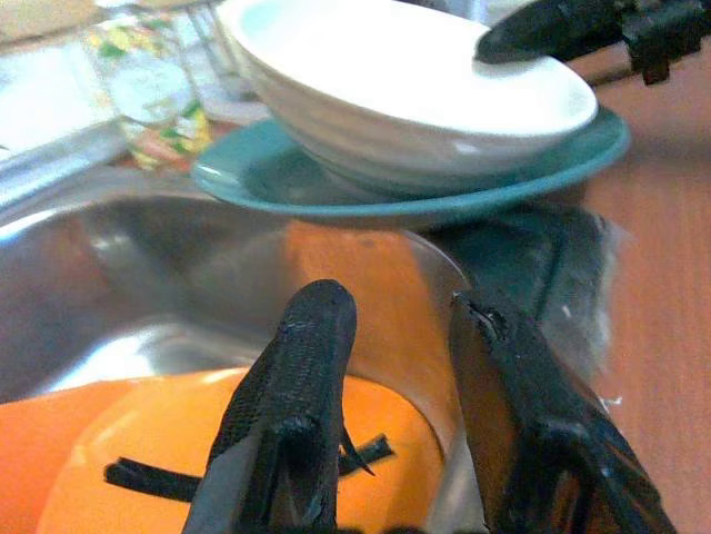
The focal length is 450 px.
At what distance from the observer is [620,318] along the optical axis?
18.0cm

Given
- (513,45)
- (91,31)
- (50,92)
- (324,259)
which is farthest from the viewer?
(50,92)

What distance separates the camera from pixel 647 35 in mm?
211

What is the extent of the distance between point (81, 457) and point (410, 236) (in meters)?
0.24

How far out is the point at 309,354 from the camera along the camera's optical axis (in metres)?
0.07

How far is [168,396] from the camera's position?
0.32 meters

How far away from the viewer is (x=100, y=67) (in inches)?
14.08

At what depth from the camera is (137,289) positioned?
38.9 cm

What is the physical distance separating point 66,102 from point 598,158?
47.7cm

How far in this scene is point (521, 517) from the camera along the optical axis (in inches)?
2.61

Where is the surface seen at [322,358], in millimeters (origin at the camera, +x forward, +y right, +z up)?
(70, -6, -14)

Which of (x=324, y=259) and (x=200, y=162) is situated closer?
(x=200, y=162)

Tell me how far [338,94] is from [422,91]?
0.430ft

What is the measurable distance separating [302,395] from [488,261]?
0.17 m

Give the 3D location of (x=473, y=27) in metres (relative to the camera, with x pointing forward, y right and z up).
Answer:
(0.260, 0.067, 0.143)

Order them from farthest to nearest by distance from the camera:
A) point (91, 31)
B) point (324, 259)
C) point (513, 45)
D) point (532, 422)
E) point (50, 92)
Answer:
point (50, 92)
point (91, 31)
point (324, 259)
point (513, 45)
point (532, 422)

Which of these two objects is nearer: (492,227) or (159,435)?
(492,227)

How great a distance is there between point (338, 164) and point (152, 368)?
0.30 m

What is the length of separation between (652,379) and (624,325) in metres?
0.03

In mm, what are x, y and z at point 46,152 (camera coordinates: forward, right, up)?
(416, -295, 111)

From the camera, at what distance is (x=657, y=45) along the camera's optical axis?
21.3 cm

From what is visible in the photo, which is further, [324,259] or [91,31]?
[91,31]

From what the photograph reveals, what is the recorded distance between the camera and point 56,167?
405 mm
